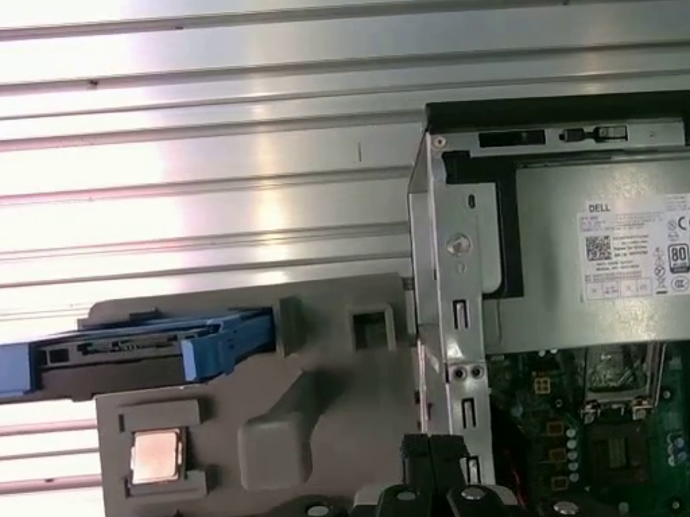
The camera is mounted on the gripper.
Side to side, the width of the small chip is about 3 cm.
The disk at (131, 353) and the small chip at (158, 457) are 17 cm apart.
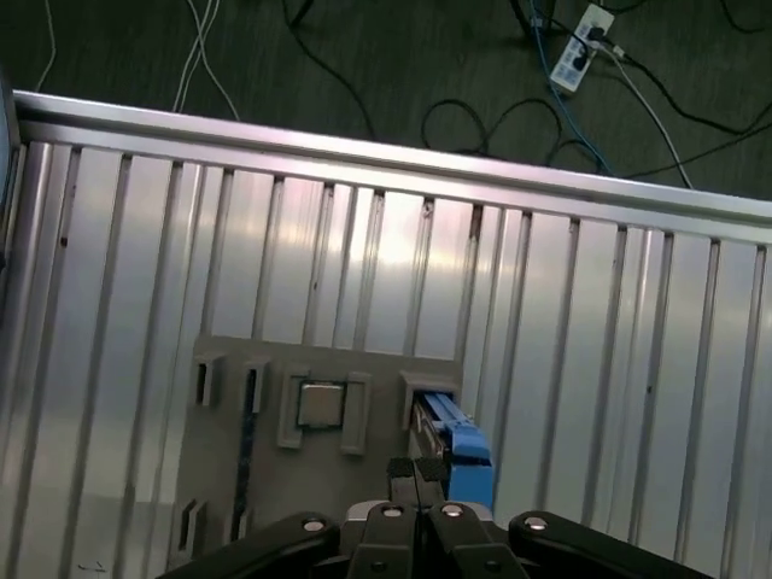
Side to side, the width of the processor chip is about 3 cm.
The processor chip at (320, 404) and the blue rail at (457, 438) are 16 cm apart.
